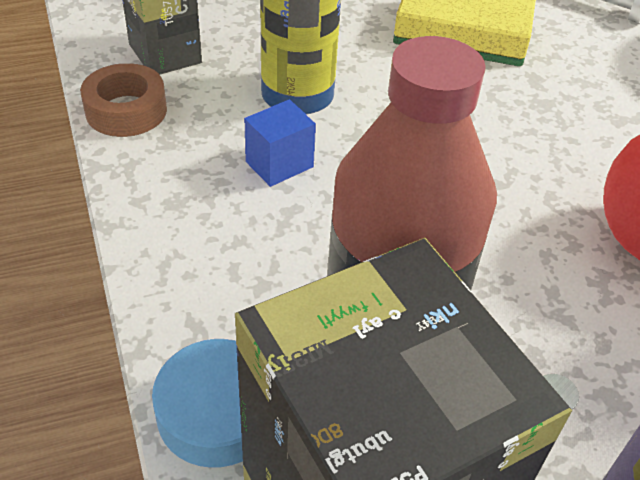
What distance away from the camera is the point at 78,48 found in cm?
55.4

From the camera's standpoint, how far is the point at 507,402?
224 mm

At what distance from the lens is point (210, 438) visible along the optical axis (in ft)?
1.09

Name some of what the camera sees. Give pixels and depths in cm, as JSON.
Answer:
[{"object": "block", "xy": [279, 142], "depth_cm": 44.6}]

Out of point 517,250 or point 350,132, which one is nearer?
point 517,250

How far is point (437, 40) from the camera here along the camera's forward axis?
0.853 feet

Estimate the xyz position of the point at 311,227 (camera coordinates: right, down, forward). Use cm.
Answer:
(-0.5, -0.7, 44.6)

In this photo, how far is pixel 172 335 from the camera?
39.1 cm

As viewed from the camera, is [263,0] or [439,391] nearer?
[439,391]

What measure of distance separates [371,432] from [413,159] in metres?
0.09

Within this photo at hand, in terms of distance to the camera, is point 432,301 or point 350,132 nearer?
point 432,301

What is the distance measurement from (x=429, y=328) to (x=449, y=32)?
36.6 cm

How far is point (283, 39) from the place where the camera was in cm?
47.5

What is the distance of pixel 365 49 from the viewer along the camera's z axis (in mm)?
570

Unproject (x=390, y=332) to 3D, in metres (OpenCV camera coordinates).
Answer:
(0.021, 0.028, 0.238)

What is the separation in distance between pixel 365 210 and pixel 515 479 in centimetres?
10.0

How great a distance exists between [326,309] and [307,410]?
0.04 meters

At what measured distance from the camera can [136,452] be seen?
1.18 m
